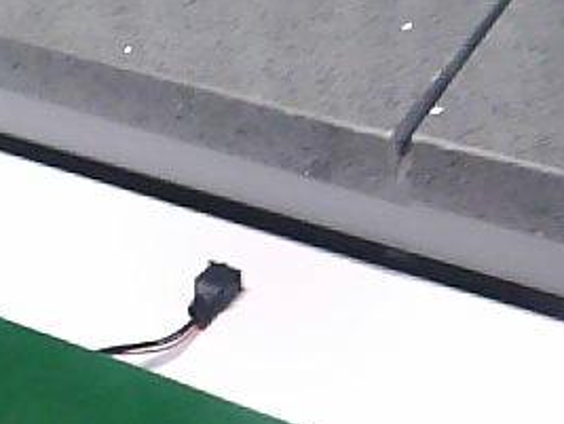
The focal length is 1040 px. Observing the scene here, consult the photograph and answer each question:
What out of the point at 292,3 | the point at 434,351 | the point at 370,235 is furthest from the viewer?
the point at 292,3

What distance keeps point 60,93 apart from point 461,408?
28.9 centimetres

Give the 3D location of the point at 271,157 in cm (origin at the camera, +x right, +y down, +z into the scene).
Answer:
(-0.6, -2.9, 55.6)

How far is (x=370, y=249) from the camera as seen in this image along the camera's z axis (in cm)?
58.0

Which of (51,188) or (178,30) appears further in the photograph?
(51,188)

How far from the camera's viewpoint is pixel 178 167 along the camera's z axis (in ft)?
1.99

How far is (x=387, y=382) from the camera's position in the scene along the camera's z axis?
50.8 cm

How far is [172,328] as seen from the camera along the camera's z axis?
21.22 inches

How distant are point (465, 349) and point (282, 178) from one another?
5.30 inches

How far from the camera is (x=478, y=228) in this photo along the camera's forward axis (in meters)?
0.53

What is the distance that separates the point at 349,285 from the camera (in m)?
0.56

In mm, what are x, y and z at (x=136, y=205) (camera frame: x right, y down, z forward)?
(-88, -4, 625)

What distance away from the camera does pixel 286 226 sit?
1.953 ft

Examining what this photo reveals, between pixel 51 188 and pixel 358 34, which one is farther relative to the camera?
pixel 51 188

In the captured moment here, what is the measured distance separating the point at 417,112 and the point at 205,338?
0.16 metres

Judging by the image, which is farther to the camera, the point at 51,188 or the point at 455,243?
the point at 51,188

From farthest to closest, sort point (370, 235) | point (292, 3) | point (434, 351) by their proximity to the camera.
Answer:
point (292, 3), point (370, 235), point (434, 351)

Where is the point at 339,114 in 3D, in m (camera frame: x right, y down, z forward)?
(0.029, -0.049, 0.526)

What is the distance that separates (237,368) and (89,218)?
0.509 ft

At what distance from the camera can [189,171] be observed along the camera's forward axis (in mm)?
606

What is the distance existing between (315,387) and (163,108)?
0.579 feet

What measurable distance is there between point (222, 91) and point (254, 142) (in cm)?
3.2

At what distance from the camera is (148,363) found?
0.52 m
